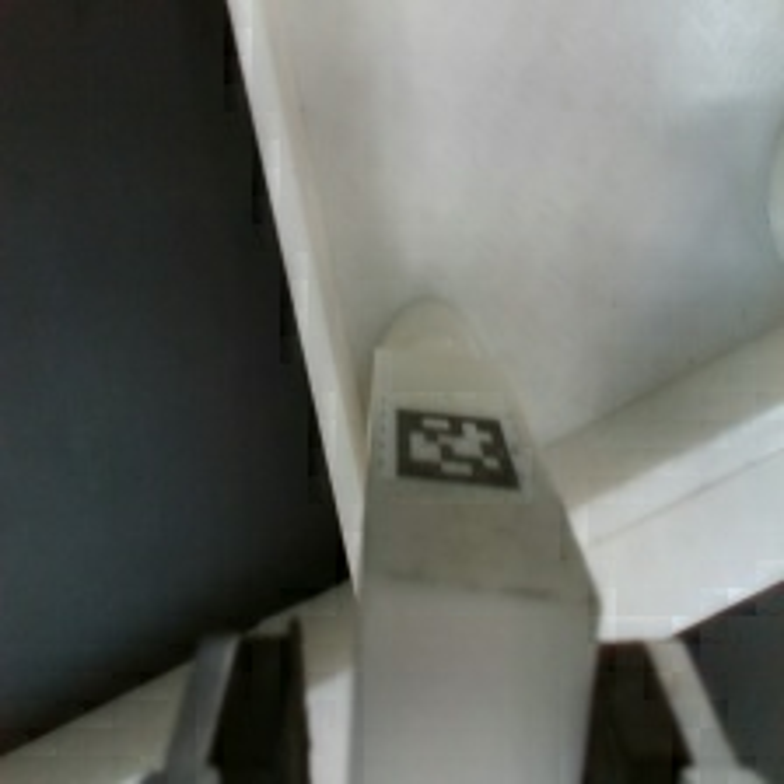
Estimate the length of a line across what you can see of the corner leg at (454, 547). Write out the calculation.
Real size ≈ 3.0 cm
Edge pixels: (366, 545), (580, 550)
Size in the image = √((580 − 366)² + (550 − 545)²) = 214 px
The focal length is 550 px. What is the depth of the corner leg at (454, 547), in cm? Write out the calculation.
Depth = focal length × real size / size in the image = 550 × 3.0 / 214 = 7.7 cm
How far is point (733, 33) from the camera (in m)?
0.145
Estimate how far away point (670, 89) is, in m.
0.148
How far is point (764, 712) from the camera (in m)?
0.182
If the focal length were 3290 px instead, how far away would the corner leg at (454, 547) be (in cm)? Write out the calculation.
Depth = focal length × real size / size in the image = 3290 × 3.0 / 214 = 46.1 cm
